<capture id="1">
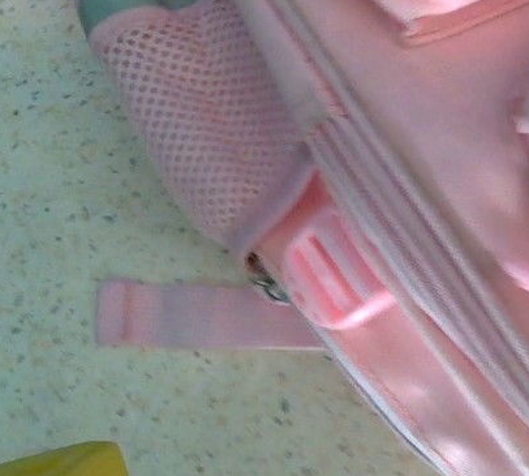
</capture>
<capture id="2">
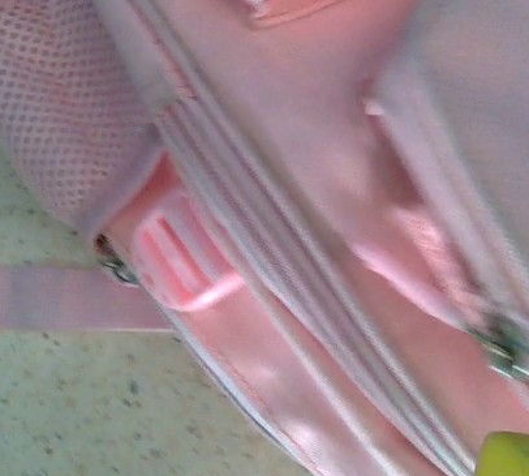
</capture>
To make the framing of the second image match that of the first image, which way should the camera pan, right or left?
Left.
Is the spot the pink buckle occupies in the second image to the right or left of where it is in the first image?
Left.
